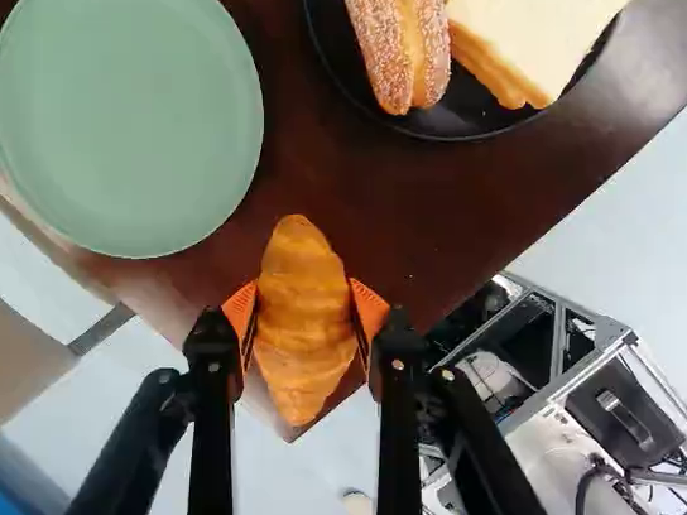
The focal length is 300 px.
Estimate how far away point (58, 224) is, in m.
0.29
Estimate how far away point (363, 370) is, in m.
0.33
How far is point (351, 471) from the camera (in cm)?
131.0
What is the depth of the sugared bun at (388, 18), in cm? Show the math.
Physical span ≈ 6.2 cm
Opposite edges: (354, 29), (444, 1)
Span in pixels = √((444 − 354)² + (29 − 1)²) = 94 px
Depth = focal length × physical span / span in pixels = 300 × 6.2 / 94 = 19.8 cm
